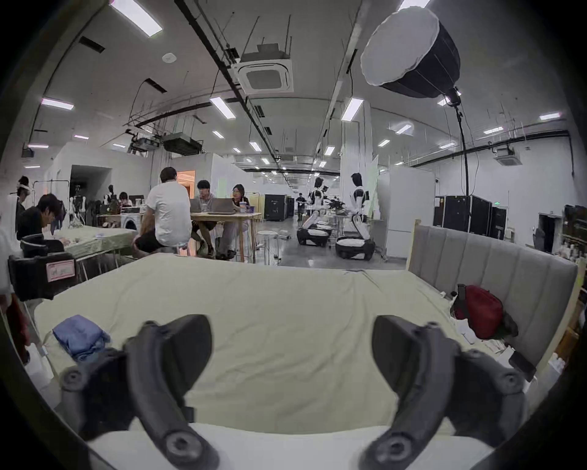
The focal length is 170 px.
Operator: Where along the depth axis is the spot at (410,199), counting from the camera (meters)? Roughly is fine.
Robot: Approx. 2.66 meters
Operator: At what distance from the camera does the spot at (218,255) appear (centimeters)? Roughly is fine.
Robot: Approx. 245 centimeters
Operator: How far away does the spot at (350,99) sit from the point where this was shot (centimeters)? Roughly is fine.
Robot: Approx. 297 centimeters
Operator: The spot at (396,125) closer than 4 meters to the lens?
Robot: No
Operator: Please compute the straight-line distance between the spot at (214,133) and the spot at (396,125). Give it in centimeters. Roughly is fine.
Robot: Approx. 818 centimeters
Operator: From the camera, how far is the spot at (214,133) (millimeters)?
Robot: Approx. 6830 millimeters
